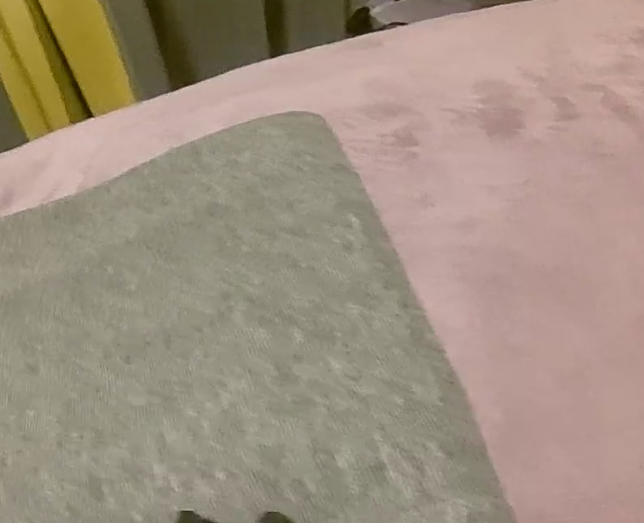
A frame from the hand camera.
For the spot at pixel 614,376 and the spot at pixel 474,313, whose distance to the camera is larger?
A) the spot at pixel 614,376
B) the spot at pixel 474,313
=> B) the spot at pixel 474,313
For the spot at pixel 152,395 and the spot at pixel 608,141, whose distance to the camera is larger?
A) the spot at pixel 152,395
B) the spot at pixel 608,141
=> B) the spot at pixel 608,141
For the spot at pixel 489,512 and the spot at pixel 573,77, whose distance to the camera is larger?
A) the spot at pixel 573,77
B) the spot at pixel 489,512
=> A) the spot at pixel 573,77
what is distance of the spot at pixel 500,245 to the camera
A) 248 mm
B) 412 mm
C) 1138 mm
D) 685 mm
=> A) 248 mm
Straight-line distance, the spot at pixel 573,77 to the spot at pixel 152,395?
A) 57 mm
B) 103 mm
C) 331 mm
D) 185 mm
=> C) 331 mm
